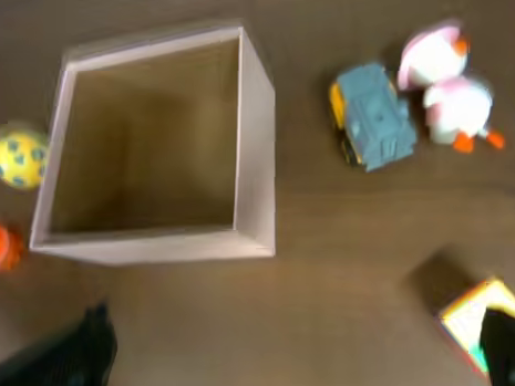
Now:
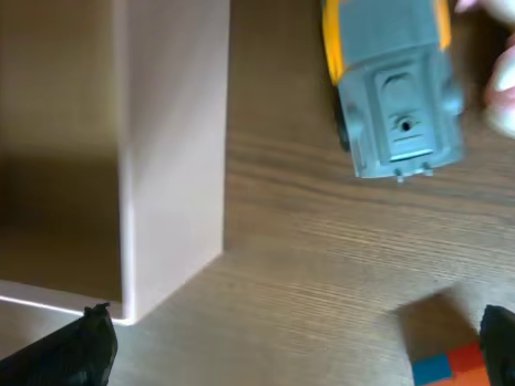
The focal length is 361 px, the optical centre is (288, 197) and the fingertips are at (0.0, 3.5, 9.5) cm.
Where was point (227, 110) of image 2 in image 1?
[275, 155]
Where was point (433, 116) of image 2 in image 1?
[394, 114]
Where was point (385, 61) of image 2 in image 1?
[365, 93]
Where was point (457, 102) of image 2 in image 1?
[406, 109]
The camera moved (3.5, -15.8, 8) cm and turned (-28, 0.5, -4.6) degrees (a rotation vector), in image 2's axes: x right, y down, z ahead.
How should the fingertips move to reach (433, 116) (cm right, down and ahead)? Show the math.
In image 1: (394, 114)
Lens distortion: small
Without the rotation = (394, 114) rotated by (28, -0.5, 4.6) degrees = (436, -102)
Shift in y = -102 − 116 = -218 px
Pixels from centre = -102 − 197 = -299 px
Depth = (focal length × move down − pixels from centre × move ahead) / shift = (361 × (-15.8) − (-299) × 8) / (-218) = (-5703.8 − (-2392)) / (-218) = -3311.8 / (-218) = 15.2 cm
Right of the camera = (x − centre x) × depth / focal length = (433 − 288) × 15.2 / 361 = 6.1 cm
Down from the camera = (y − centre y) × depth / focal length = (116 − 197) × 15.2 / 361 = -3.4 cm
From the fingertips = (right, down, depth) − fingertips = (6.1, -3.4, 15.2) − (0.0, 3.5, 9.5) = (6.1, -6.9, 5.7) cm
Between the fingers? no
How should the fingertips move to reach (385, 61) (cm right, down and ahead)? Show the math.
In image 1: (365, 93)
Lens distortion: small
Without the rotation = (365, 93) rotated by (28, -0.5, 4.6) degrees = (406, -141)
Shift in y = -141 − 61 = -202 px
Pixels from centre = -141 − 197 = -338 px
Depth = (focal length × move down − pixels from centre × move ahead) / shift = (361 × (-15.8) − (-338) × 8) / (-202) = (-5703.8 − (-2704)) / (-202) = -2999.8 / (-202) = 14.9 cm
Right of the camera = (x − centre x) × depth / focal length = (385 − 288) × 14.9 / 361 = 4.0 cm
Down from the camera = (y − centre y) × depth / focal length = (61 − 197) × 14.9 / 361 = -5.6 cm
From the fingertips = (right, down, depth) − fingertips = (4.0, -5.6, 14.9) − (0.0, 3.5, 9.5) = (4.0, -9.1, 5.4) cm
Between the fingers? no
